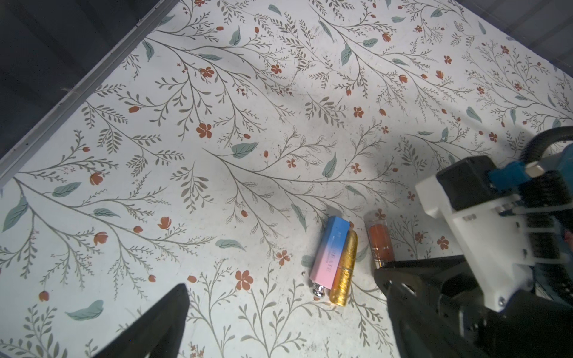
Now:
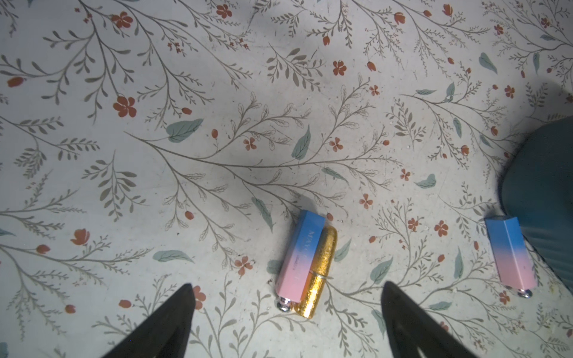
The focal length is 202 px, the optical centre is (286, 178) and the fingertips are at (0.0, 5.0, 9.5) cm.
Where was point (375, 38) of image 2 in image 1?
[385, 92]
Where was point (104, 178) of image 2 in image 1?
[186, 180]
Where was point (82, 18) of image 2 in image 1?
[181, 70]
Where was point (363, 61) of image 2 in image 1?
[376, 108]
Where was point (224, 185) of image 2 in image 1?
[271, 192]
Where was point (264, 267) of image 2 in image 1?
[299, 260]
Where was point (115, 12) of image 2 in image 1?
[203, 67]
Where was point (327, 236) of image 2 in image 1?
[351, 238]
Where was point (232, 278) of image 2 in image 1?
[274, 267]
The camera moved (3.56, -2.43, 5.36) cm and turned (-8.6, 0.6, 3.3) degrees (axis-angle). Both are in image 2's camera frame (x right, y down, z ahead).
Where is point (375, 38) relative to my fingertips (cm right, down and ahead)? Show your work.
Same point in image 1: (385, 92)
Lens distortion: small, but non-square pixels can throw off triangulation
Depth by eye ≈ 22.9 cm
Right of the camera ≈ 10.1 cm
Down from the camera ≈ -15.0 cm
From the fingertips = (right, down, depth) - fingertips = (10.1, -15.0, 22.9) - (0.0, 5.0, 9.5) = (10.1, -20.0, 13.4) cm
Is that point where the fingertips would close? no
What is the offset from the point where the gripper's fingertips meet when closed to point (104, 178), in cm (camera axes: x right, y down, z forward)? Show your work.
Same point in image 1: (186, 180)
Lens distortion: small
Without the rotation = (186, 180) rotated by (8.6, -0.6, -3.3) degrees = (182, 155)
Disparity in x = 182 - 104 = 78 px
Pixels from centre = 182 - 286 = -104 px
Depth = (focal length · move right - pixels from centre · move ahead) / disparity = (202 · 3.56 - (-104) · 5.36) / 78 = (719.12 - (-557.44)) / 78 = 1276.56 / 78 = 16.4 cm
Right of the camera = (x - centre x) · depth / focal length = (104 - 286) · 16.4 / 202 = -14.8 cm
Down from the camera = (y - centre y) · depth / focal length = (178 - 178) · 16.4 / 202 = 0.0 cm
From the fingertips = (right, down, depth) - fingertips = (-14.8, 0.0, 16.4) - (0.0, 5.0, 9.5) = (-14.8, -5.0, 6.9) cm
Is that point where the fingertips would close? no
